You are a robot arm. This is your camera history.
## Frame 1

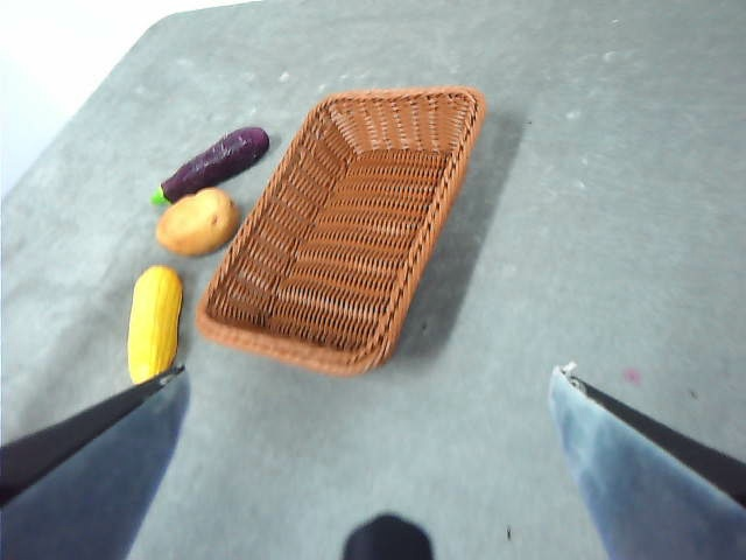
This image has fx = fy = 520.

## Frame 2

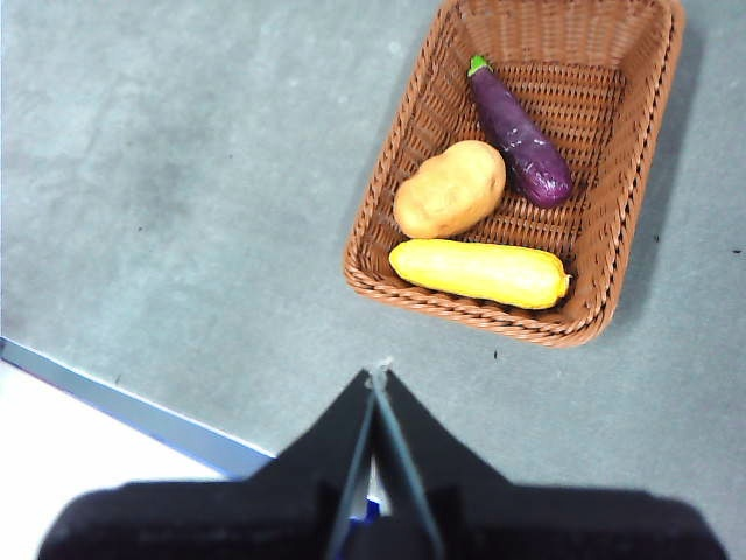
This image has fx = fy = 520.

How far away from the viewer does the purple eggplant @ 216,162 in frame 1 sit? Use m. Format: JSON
{"estimate_m": 0.626}
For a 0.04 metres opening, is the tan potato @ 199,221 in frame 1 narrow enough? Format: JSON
{"estimate": false}
